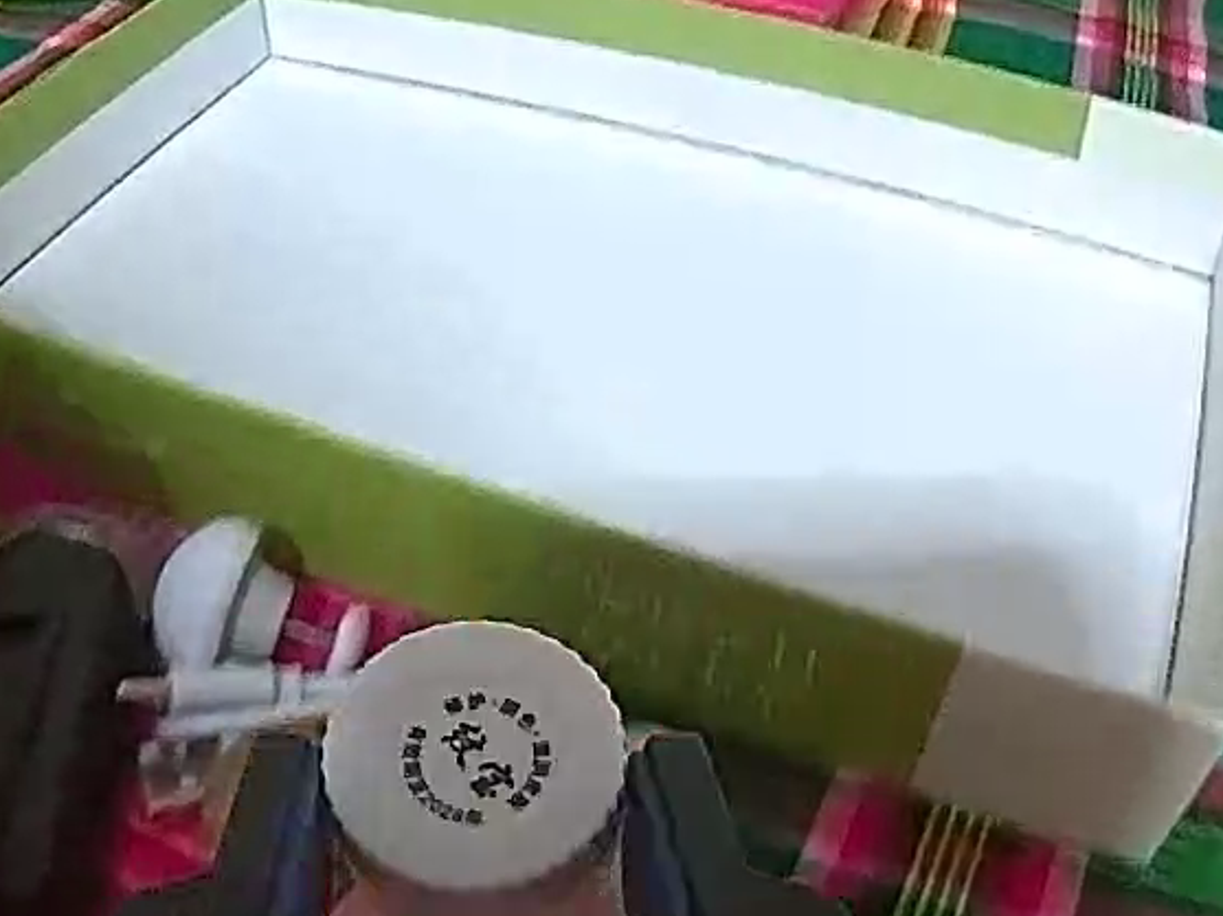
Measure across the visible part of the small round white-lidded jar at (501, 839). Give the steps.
Physical span: about 2.3 cm
Edge pixels: (345, 839), (611, 839)
Span in pixels = 611 - 345 = 266 px
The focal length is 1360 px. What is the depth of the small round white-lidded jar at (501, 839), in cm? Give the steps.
Distance from the camera = focal length * physical span / span in pixels = 1360 * 2.3 / 266 = 11.8 cm
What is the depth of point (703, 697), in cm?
18.6
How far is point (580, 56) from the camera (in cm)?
30.0
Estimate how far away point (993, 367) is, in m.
0.243
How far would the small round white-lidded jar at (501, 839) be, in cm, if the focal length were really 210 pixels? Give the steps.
Distance from the camera = focal length * physical span / span in pixels = 210 * 2.3 / 266 = 1.8 cm
